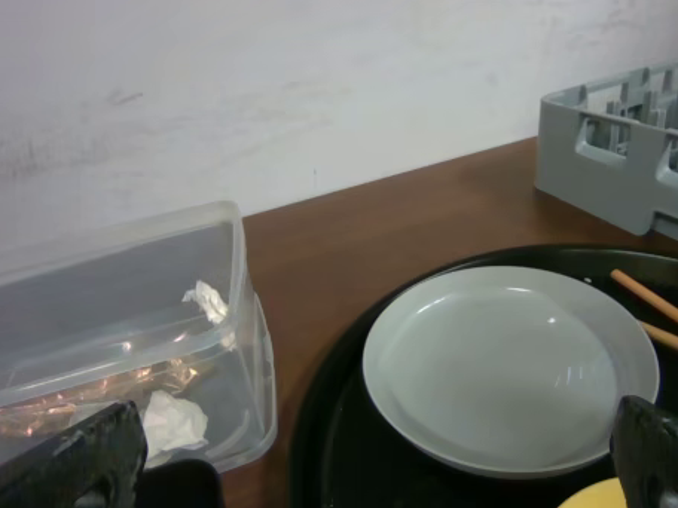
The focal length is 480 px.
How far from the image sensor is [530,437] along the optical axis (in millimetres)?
273

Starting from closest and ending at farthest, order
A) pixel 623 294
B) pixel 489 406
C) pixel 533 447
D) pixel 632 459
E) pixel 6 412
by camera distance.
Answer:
1. pixel 632 459
2. pixel 6 412
3. pixel 533 447
4. pixel 489 406
5. pixel 623 294

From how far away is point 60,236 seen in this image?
0.585m

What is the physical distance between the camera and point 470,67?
2.065ft

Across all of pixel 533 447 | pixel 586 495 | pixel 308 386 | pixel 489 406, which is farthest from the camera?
pixel 308 386

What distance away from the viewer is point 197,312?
43.4 cm

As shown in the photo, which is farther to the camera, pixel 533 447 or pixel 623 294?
pixel 623 294

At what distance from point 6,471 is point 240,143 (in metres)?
0.550

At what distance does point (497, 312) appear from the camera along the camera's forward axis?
0.368 metres

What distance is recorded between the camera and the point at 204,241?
15.81 inches

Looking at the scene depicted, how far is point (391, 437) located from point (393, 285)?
0.168 metres

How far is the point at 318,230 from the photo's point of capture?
0.563m

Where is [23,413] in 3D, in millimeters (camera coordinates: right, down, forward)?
(-154, 78, 248)

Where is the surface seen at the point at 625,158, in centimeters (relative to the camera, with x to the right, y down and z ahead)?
(26.6, -8.9, 42.5)

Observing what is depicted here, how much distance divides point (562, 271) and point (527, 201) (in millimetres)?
156

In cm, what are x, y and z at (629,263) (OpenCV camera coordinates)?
(23.9, 0.8, 37.5)

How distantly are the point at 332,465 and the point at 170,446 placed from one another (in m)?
0.095

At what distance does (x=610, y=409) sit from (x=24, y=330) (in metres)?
0.450

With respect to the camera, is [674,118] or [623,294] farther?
[674,118]

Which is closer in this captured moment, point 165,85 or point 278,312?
point 278,312

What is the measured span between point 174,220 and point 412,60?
0.373 metres

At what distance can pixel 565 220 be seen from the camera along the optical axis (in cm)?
48.0

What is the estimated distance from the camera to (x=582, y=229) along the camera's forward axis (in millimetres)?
460
